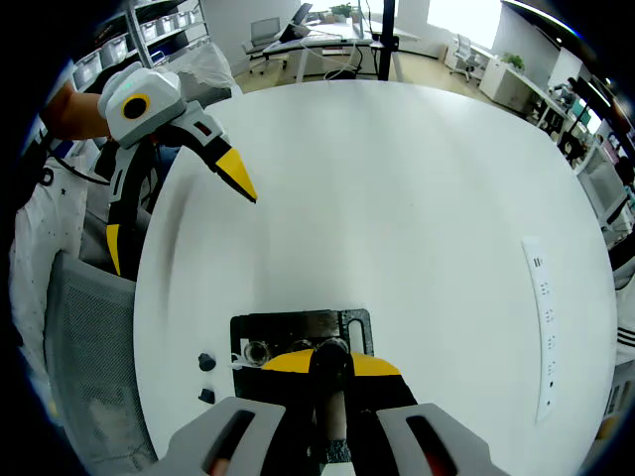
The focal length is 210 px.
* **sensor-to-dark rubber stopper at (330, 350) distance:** 5 inches
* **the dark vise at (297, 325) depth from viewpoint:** 6 inches
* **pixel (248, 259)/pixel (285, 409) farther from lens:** Pixel (248, 259)
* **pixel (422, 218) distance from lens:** 9 inches
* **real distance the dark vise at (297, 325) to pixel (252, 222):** 6 inches
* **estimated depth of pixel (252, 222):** 9 inches
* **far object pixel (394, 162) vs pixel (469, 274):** Pixel (394, 162)
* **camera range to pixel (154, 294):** 8 inches
